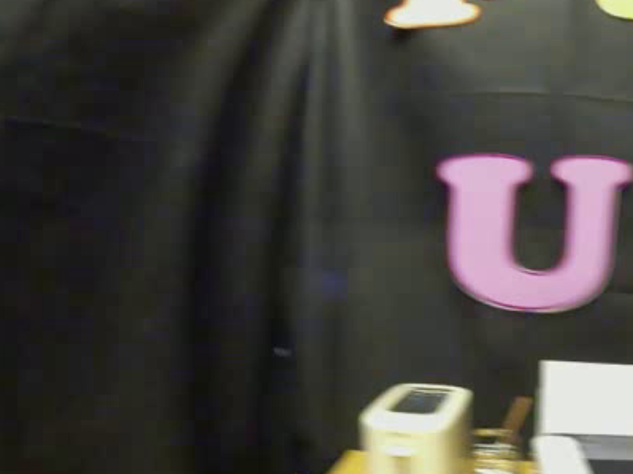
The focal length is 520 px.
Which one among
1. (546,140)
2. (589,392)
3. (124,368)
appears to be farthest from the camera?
(546,140)

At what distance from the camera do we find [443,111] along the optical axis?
82.2 centimetres

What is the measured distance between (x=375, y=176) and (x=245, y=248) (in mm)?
252

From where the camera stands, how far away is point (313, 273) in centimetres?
88.0

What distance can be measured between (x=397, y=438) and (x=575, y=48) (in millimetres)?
751

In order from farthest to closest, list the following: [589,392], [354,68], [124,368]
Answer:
[354,68], [124,368], [589,392]

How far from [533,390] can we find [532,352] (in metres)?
0.073

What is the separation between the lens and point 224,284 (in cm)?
83.9

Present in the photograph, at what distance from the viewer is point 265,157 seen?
894 millimetres

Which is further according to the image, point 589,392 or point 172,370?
point 172,370

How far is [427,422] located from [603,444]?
304 mm

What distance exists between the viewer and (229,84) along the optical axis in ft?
2.681

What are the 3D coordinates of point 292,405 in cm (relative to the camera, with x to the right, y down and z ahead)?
(-5.6, 33.3, 88.4)

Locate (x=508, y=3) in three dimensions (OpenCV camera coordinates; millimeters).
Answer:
(273, -499, 800)

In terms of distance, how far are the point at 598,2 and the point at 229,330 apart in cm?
88.8

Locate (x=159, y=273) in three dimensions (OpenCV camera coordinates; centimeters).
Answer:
(-22.7, 4.1, 70.3)

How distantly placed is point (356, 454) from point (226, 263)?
0.427m

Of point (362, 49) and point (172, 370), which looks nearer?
point (172, 370)

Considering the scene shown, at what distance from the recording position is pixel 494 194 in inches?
30.53

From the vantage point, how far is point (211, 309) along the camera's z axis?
2.688 feet

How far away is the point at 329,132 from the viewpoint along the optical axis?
89.6 centimetres

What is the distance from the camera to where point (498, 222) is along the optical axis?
768mm

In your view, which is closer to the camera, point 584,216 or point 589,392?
point 589,392
